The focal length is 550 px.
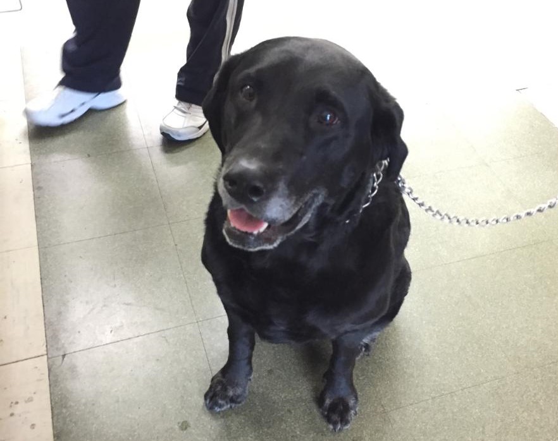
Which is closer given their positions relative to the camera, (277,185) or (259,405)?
(277,185)

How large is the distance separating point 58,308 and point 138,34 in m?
1.65

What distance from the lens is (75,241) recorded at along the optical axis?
191 cm

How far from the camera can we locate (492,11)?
3.34 meters

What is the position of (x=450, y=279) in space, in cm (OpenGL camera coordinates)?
(58, -20, -189)

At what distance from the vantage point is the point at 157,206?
204cm

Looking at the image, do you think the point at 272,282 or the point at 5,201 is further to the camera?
the point at 5,201

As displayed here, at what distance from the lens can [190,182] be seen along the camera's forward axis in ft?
7.03

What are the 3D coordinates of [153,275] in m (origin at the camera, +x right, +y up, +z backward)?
(-0.41, -0.18, -1.83)

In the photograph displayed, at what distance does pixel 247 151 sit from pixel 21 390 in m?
1.04

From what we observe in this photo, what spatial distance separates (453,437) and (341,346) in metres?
0.44

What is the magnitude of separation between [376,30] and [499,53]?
2.19 feet

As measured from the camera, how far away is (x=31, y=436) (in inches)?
57.1

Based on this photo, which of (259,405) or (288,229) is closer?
(288,229)

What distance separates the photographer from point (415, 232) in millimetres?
2029

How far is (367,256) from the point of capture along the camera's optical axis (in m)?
1.24

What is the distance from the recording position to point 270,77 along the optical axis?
1.04 metres

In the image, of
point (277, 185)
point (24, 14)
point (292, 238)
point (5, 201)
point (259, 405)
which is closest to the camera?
point (277, 185)

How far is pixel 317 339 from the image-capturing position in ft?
4.53

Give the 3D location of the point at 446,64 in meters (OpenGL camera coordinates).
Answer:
(0.86, 0.80, -2.85)

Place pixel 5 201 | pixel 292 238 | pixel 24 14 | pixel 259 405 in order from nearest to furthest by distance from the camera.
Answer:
1. pixel 292 238
2. pixel 259 405
3. pixel 5 201
4. pixel 24 14

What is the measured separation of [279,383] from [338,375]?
20 centimetres

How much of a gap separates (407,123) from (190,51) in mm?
994
